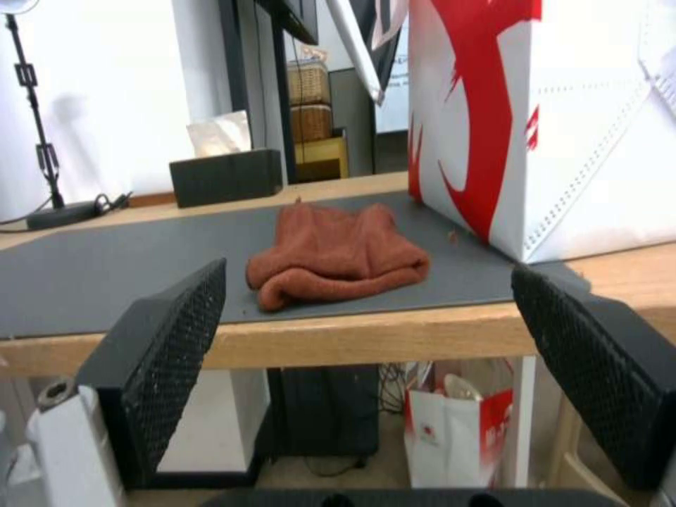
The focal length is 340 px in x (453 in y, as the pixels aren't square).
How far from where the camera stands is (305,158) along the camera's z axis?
228.6 cm

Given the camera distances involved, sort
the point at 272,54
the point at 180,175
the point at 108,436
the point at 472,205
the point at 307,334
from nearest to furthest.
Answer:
the point at 108,436 → the point at 307,334 → the point at 472,205 → the point at 180,175 → the point at 272,54

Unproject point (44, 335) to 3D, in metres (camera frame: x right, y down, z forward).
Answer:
(-0.211, 0.044, 0.246)

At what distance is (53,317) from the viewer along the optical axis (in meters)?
0.274

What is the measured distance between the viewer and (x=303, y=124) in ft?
7.329

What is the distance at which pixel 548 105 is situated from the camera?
0.769 feet

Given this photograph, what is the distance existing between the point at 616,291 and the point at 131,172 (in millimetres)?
1072

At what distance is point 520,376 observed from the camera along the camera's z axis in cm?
81.3

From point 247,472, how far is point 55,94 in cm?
97.3

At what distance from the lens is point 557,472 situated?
2.897ft

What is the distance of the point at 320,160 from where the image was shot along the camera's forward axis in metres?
2.330

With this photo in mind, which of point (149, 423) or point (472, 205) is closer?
point (149, 423)

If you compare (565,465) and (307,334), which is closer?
(307,334)

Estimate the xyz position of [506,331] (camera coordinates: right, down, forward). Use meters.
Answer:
(0.099, 0.034, 0.200)

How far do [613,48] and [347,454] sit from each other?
100.0 centimetres

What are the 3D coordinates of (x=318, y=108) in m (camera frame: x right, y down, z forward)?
(-0.124, -0.712, 2.239)

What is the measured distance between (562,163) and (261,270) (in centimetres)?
22.2

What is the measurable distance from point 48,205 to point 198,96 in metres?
0.526

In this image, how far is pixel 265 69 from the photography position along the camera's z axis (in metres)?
1.208

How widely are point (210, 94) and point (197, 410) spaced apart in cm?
69.4

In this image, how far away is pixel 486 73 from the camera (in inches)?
10.75

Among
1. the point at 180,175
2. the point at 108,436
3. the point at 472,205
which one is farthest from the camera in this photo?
the point at 180,175

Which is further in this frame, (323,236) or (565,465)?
(565,465)
